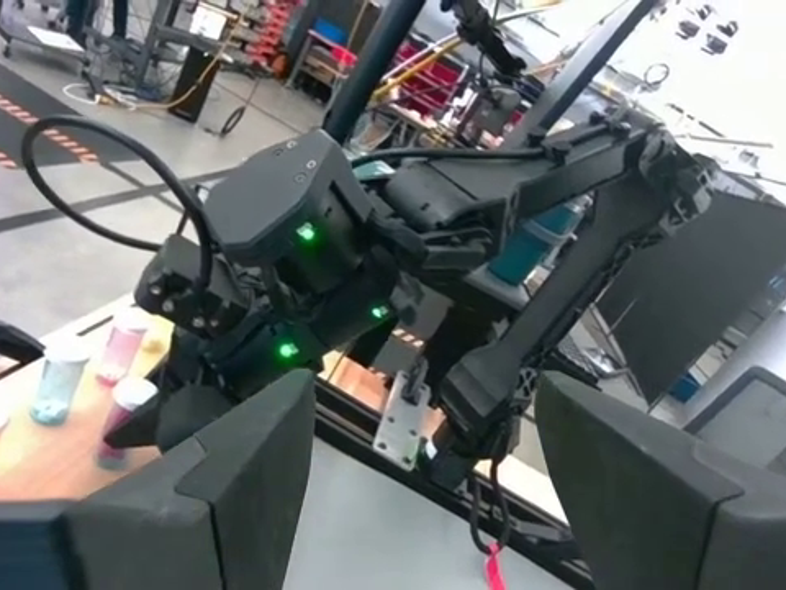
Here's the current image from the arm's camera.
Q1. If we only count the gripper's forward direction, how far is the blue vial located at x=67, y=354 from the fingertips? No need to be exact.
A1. About 21 centimeters.

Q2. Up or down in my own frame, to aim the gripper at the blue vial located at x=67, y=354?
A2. Down.

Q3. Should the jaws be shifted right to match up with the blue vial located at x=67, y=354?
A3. No.

